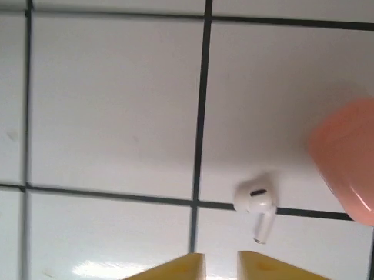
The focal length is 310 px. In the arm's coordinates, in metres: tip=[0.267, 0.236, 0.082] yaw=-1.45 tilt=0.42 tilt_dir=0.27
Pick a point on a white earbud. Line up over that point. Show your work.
White earbud: at (256, 201)
Spot straight below the gripper: (229, 211)
Gap right in the image ~ 0.014 m
Gap up in the image ~ 0.007 m
Image right, in the arm's axes = (cos(yaw), sin(yaw)) = (cos(-1.45), sin(-1.45)) = (0.121, -0.993)
Image up, in the arm's axes = (-sin(yaw), cos(yaw)) = (0.993, 0.121)
Move = gap right * image right + gap up * image up = 0.014 * (0.121, -0.993) + 0.007 * (0.993, 0.121) = (0.009, -0.013) m
Target = tip + move = (0.267, 0.236) + (0.009, -0.013) = (0.276, 0.223) m
Length of the move = sqrt(0.009**2 + (-0.013)**2) = 0.016 m
Lined up before the move (within 0.02 m)? 0.016 < 0.02, so yes
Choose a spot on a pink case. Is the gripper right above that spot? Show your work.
Pink case: at (371, 160)
Spot straight below the gripper: (229, 211)
Gap right in the image ~ 0.067 m
Gap up in the image ~ 0.029 m
Image right, in the arm's axes = (cos(yaw), sin(yaw)) = (cos(-1.45), sin(-1.45)) = (0.121, -0.993)
Image up, in the arm's axes = (-sin(yaw), cos(yaw)) = (0.993, 0.121)
Move = gap right * image right + gap up * image up = 0.067 * (0.121, -0.993) + 0.029 * (0.993, 0.121) = (0.037, -0.063) m
Target = tip + move = (0.267, 0.236) + (0.037, -0.063) = (0.304, 0.173) m
Length of the move = sqrt(0.037**2 + (-0.063)**2) = 0.073 m
Lined up (within 0.02 m)? 0.073 >= 0.02, so no
